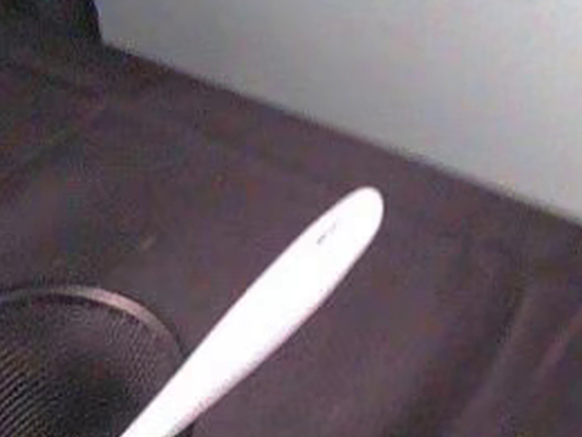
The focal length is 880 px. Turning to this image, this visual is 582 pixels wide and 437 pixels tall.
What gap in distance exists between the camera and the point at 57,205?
1.474ft

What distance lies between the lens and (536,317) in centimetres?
36.5

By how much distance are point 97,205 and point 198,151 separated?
6.1 centimetres

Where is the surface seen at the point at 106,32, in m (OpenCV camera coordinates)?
(-0.211, -0.214, 1.073)

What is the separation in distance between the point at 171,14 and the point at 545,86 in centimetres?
43.3

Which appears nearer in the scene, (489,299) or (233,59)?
(489,299)

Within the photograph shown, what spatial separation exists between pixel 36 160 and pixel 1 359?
9.48 inches

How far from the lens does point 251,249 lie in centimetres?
41.2

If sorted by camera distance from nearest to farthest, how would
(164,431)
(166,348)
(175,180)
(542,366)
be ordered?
(164,431)
(166,348)
(542,366)
(175,180)

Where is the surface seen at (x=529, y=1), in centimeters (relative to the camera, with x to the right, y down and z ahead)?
(19.5, -17.7, 71.7)

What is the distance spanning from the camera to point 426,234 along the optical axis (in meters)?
0.409

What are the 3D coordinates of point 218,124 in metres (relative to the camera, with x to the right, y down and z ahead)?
(-0.038, -0.050, 0.489)

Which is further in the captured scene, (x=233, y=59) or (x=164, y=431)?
(x=233, y=59)

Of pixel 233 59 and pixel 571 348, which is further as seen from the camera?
pixel 233 59

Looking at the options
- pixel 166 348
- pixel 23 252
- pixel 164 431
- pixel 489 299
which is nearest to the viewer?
pixel 164 431

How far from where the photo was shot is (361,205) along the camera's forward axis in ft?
0.525

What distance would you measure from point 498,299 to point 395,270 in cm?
4.8

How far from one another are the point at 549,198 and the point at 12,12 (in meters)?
0.482

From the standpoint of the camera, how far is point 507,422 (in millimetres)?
329

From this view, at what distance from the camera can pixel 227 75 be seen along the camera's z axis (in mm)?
989

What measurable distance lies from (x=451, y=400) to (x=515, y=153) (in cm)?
50.9

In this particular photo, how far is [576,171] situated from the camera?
0.778 m

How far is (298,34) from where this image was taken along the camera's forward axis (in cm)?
89.3
